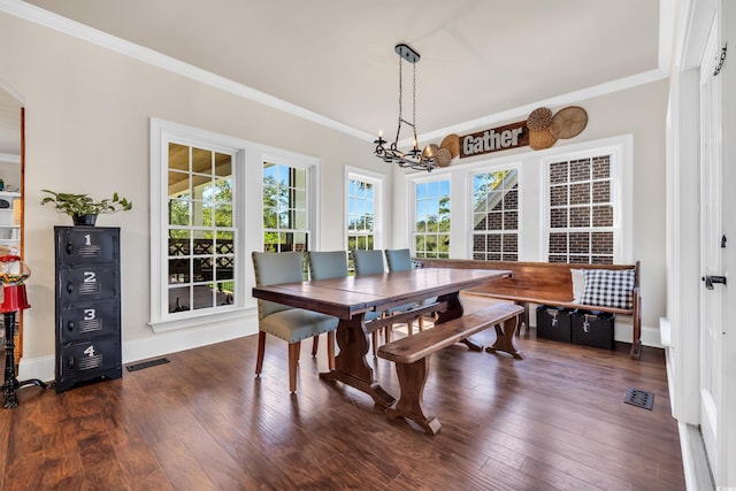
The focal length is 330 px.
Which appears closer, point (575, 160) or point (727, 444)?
point (727, 444)

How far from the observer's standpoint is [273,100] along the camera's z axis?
409 cm

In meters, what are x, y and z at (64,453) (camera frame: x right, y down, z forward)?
(-1.57, 1.08, 1.73)

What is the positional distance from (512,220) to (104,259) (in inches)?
180

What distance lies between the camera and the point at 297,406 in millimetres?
2236

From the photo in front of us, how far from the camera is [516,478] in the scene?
1540 mm

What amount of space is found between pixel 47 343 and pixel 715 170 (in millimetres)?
4526

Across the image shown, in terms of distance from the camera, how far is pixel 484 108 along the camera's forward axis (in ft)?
14.4

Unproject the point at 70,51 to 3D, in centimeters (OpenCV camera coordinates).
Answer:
(-246, -161, 277)

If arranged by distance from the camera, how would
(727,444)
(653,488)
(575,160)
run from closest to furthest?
(727,444)
(653,488)
(575,160)

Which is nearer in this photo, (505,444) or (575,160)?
(505,444)

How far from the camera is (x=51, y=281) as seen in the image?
2682 mm

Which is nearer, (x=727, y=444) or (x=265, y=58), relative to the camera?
(x=727, y=444)

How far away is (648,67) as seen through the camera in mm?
3391

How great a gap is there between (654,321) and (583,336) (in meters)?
0.78

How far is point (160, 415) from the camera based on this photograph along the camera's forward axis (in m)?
2.12

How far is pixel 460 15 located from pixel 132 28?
2672 millimetres

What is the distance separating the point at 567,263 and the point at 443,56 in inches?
109

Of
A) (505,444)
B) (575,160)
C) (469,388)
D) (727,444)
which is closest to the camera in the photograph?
(727,444)

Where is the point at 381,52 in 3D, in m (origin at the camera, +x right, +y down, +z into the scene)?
(0.12, -1.79, 3.10)

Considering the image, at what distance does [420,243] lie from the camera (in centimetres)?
575

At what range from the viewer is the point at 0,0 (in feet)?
7.95

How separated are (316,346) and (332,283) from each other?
2.81 feet
